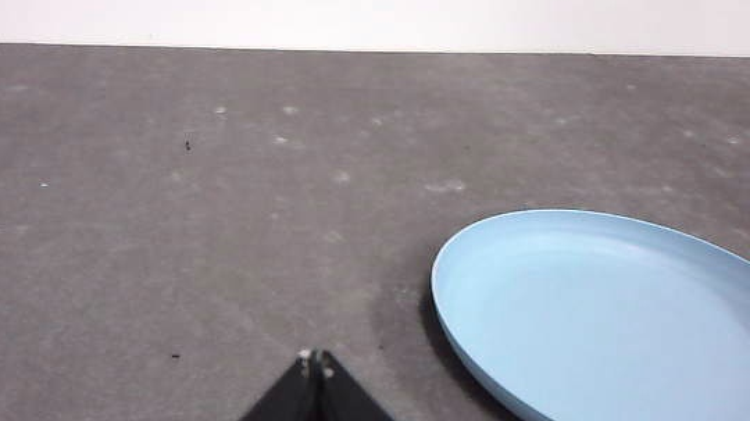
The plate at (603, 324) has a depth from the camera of 336 mm.
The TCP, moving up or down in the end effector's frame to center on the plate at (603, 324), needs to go 85 mm down.
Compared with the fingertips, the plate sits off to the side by 152 mm to the right.
